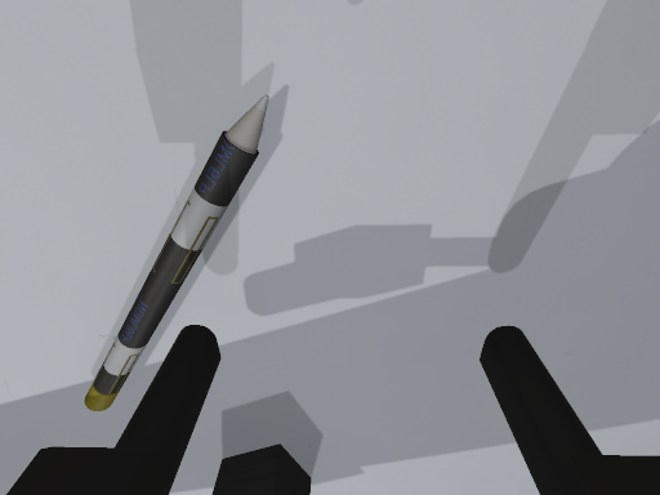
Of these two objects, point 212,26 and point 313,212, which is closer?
point 212,26

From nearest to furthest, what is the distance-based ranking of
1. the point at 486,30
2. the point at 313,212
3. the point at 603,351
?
the point at 486,30, the point at 313,212, the point at 603,351

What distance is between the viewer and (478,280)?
0.109 metres

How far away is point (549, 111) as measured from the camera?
84 millimetres

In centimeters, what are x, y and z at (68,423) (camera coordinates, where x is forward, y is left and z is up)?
(15.1, 11.6, -7.8)

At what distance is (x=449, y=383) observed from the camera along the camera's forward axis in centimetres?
13.3

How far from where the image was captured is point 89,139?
8.9 centimetres

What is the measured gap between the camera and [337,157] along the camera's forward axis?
0.090 metres

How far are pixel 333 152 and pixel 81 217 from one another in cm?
7.7

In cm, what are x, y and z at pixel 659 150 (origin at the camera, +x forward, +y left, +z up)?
(8.8, -8.5, 2.5)

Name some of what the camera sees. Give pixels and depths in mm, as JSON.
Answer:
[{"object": "pen", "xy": [181, 250], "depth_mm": 94}]

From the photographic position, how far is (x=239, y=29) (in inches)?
3.01

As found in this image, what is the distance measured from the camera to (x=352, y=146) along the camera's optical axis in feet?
0.291

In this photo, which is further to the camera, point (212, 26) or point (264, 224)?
point (264, 224)

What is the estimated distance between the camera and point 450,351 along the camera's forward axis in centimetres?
12.4

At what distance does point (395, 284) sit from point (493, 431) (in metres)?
0.092

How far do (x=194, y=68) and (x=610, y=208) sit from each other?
11.7 cm
